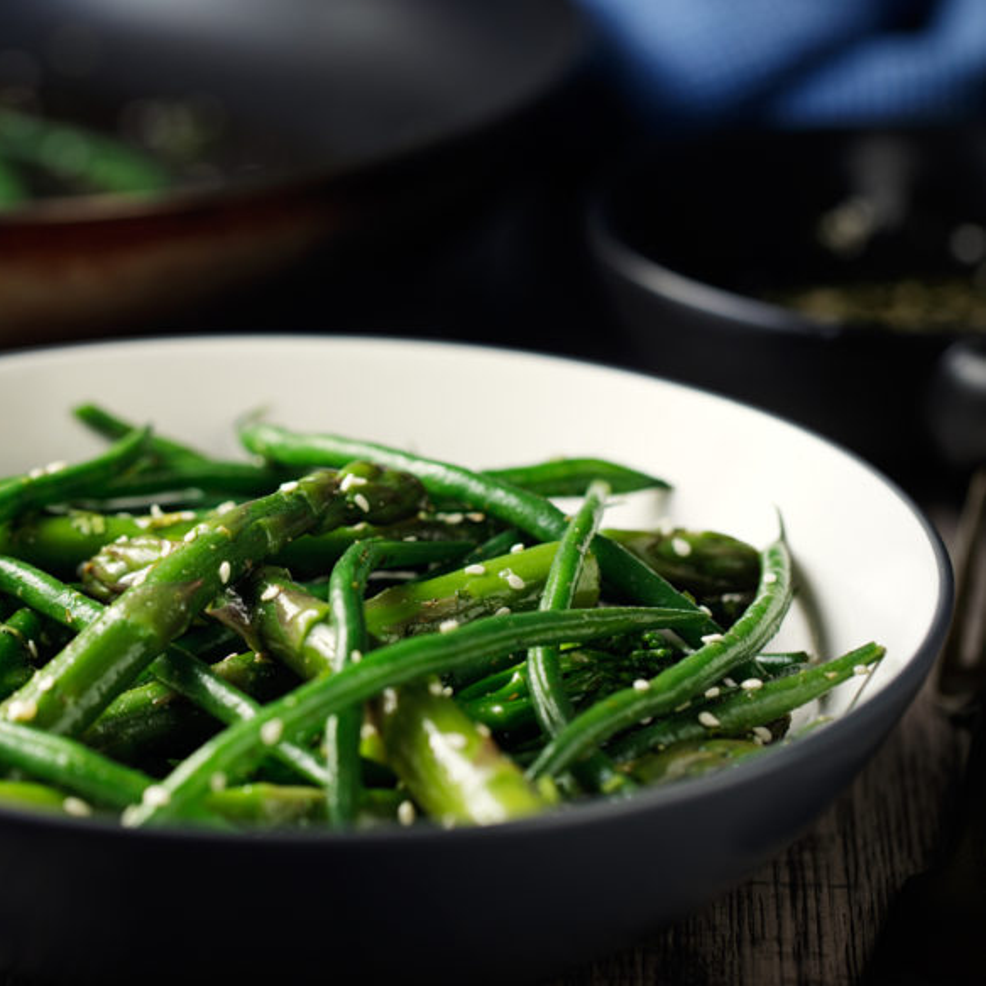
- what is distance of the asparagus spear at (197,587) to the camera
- Somewhere near 52.4 centimeters.
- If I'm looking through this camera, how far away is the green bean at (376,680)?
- About 49.3 centimeters.
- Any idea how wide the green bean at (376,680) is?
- Maybe 0.6 centimeters.
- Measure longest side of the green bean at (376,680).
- Approximately 10.2 centimeters.
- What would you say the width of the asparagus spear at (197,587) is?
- Best guess: 1.2 centimeters.
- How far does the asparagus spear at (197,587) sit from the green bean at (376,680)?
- 4.7 centimeters or so.
